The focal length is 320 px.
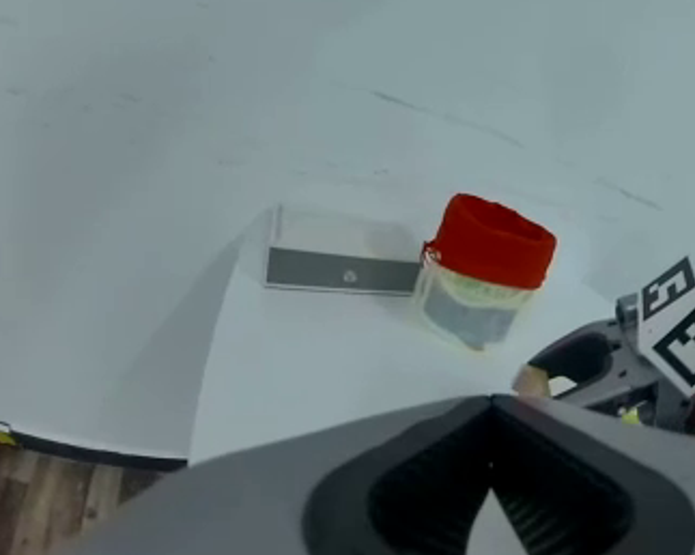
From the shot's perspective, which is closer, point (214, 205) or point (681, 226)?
point (214, 205)

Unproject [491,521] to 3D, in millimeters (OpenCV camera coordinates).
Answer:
(104, 219, 233)

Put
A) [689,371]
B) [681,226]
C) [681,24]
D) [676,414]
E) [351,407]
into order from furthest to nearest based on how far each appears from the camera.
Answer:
[681,226] > [681,24] > [351,407] > [676,414] > [689,371]

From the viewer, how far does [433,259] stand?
446 mm

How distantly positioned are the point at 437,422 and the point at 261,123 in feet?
1.773

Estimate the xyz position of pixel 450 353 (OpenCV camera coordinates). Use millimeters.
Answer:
(137, 110, 437)

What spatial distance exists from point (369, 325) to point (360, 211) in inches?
9.26

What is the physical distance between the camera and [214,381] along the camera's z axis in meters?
0.342

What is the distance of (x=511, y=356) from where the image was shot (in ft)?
1.452

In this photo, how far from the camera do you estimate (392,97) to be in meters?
0.509

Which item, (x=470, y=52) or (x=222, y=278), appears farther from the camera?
(x=222, y=278)

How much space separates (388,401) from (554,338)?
0.346 m

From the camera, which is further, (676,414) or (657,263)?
(657,263)

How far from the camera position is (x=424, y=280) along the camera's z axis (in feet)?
1.579

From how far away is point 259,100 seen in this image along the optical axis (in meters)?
0.499

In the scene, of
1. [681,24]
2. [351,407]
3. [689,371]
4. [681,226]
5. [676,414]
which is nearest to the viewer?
[689,371]

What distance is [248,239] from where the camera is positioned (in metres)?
0.605

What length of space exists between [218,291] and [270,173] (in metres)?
0.244

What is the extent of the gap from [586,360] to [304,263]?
38.7 cm

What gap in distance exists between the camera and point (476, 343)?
43.9 centimetres

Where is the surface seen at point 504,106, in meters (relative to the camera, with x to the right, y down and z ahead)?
(0.279, -0.334, 0.520)

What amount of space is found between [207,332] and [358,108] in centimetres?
51.3

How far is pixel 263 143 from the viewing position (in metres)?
0.533
